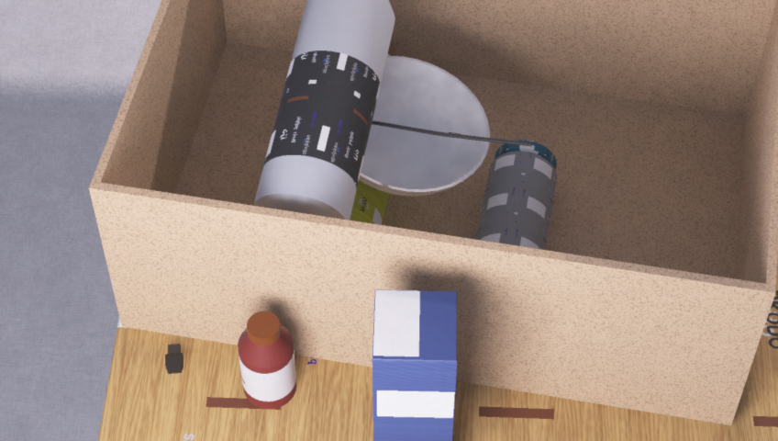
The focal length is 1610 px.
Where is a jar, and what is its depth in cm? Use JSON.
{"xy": [519, 196], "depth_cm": 159.9}
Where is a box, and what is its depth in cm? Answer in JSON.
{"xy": [414, 365], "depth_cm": 133.8}
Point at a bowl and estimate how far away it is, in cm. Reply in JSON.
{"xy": [419, 153], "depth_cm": 162.1}
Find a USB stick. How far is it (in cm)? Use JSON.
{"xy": [174, 359], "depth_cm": 155.9}
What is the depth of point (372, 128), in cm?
162.8
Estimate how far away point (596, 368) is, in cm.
149.2
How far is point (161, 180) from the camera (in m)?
1.630
